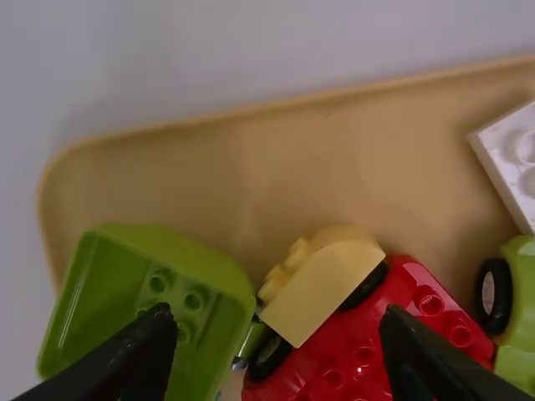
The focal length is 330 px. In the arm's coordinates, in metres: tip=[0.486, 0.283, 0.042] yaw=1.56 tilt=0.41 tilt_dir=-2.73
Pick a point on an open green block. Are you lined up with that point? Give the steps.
Open green block: pixel (226, 267)
Spot straight below the gripper: (288, 290)
Gap right in the image ~ -0.025 m
Gap up in the image ~ 0.007 m
Image right, in the arm's axes = (cos(yaw), sin(yaw)) = (cos(1.56), sin(1.56)) = (0.011, 1.000)
Image up, in the arm's axes = (-sin(yaw), cos(yaw)) = (-1.000, 0.011)
Move = gap right * image right + gap up * image up = -0.025 * (0.011, 1.000) + 0.007 * (-1.000, 0.011) = (-0.007, -0.025) m
Target = tip + move = (0.486, 0.283) + (-0.007, -0.025) = (0.479, 0.258) m
Distance to move = sqrt((-0.007)**2 + (-0.025)**2) = 0.026 m
Lined up (within 0.02 m)? 0.026 >= 0.02, so no
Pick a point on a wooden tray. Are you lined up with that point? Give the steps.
Wooden tray: pixel (209, 167)
Spot straight below the gripper: (288, 290)
Gap right in the image ~ -0.040 m
Gap up in the image ~ 0.047 m
Image right, in the arm's axes = (cos(yaw), sin(yaw)) = (cos(1.56), sin(1.56)) = (0.011, 1.000)
Image up, in the arm's axes = (-sin(yaw), cos(yaw)) = (-1.000, 0.011)
Move = gap right * image right + gap up * image up = -0.040 * (0.011, 1.000) + 0.047 * (-1.000, 0.011) = (-0.047, -0.039) m
Target = tip + move = (0.486, 0.283) + (-0.047, -0.039) = (0.439, 0.244) m
Distance to move = sqrt((-0.047)**2 + (-0.039)**2) = 0.061 m
Lined up (within 0.02 m)? 0.061 >= 0.02, so no
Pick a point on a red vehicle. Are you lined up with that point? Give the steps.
Red vehicle: pixel (351, 360)
Spot straight below the gripper: (288, 290)
Gap right in the image ~ 0.023 m
Gap up in the image ~ -0.027 m
Image right, in the arm's axes = (cos(yaw), sin(yaw)) = (cos(1.56), sin(1.56)) = (0.011, 1.000)
Image up, in the arm's axes = (-sin(yaw), cos(yaw)) = (-1.000, 0.011)
Move = gap right * image right + gap up * image up = 0.023 * (0.011, 1.000) + (-0.027) * (-1.000, 0.011) = (0.027, 0.023) m
Target = tip + move = (0.486, 0.283) + (0.027, 0.023) = (0.513, 0.306) m
Distance to move = sqrt(0.027**2 + 0.023**2) = 0.035 m
Lined up (within 0.02 m)? 0.035 >= 0.02, so no
